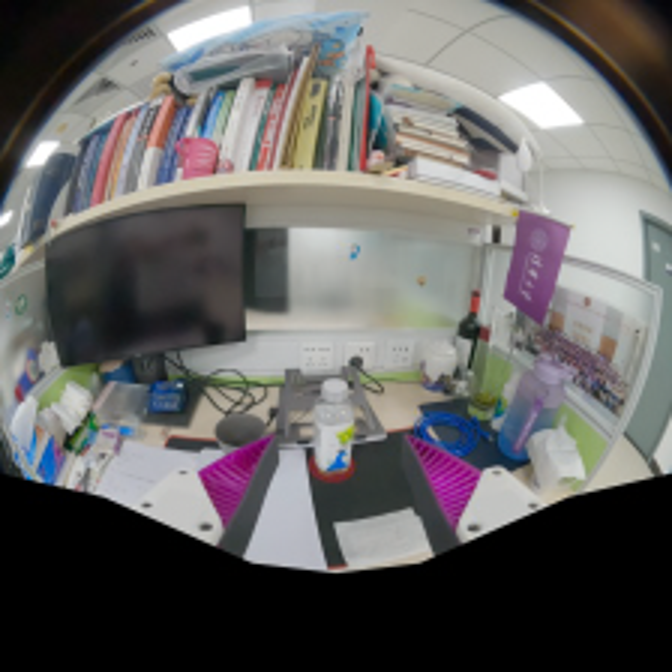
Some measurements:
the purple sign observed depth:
35.8 cm
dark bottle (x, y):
(472,337)
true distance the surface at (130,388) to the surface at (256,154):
60.7 cm
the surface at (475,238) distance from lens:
63.7 cm
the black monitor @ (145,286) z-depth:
44.0 cm
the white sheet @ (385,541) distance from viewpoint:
28.9 cm
